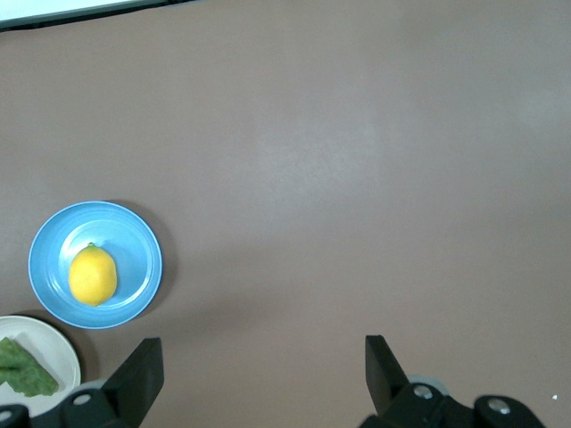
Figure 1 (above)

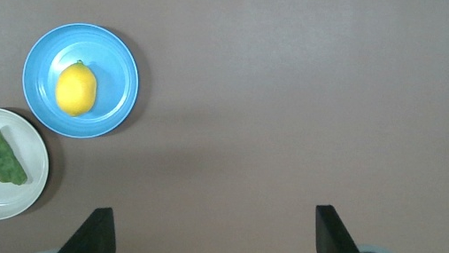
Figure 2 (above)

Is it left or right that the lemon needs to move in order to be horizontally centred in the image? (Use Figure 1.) Right.
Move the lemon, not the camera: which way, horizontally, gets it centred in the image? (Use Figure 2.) Right.
